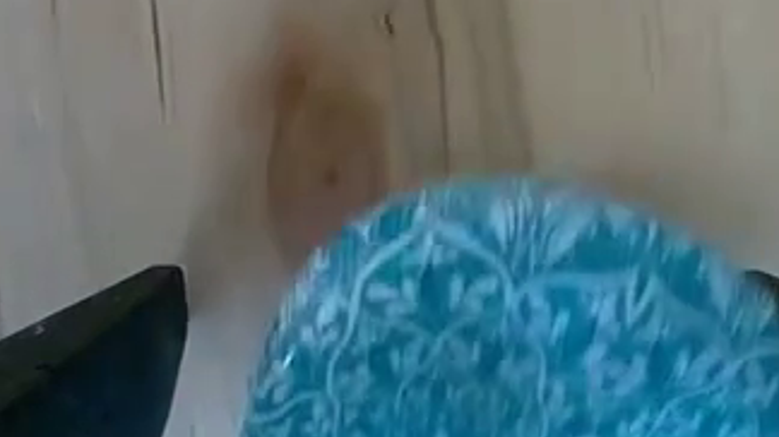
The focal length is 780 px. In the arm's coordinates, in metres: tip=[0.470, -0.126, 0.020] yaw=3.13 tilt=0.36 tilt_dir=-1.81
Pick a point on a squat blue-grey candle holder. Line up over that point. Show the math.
Squat blue-grey candle holder: pixel (537, 406)
Where the gripper would land: (457, 320)
Offset right in the picture: about 0.001 m
Offset up in the picture: about -0.001 m
Picture right, in the arm's axes = (cos(yaw), sin(yaw)) = (cos(3.13), sin(3.13)) = (-1.000, 0.012)
Picture up, in the arm's axes = (-sin(yaw), cos(yaw)) = (-0.012, -1.000)
Move = offset right * picture right + offset up * picture up = 0.001 * (-1.000, 0.012) + (-0.001) * (-0.012, -1.000) = (-0.001, 0.001) m
Goal = tip + move = (0.470, -0.126) + (-0.001, 0.001) = (0.469, -0.125) m
Length of the move = sqrt((-0.001)^2 + 0.001^2) = 0.001 m
Lined up already (within 0.02 m)? 0.001 < 0.02, so yes
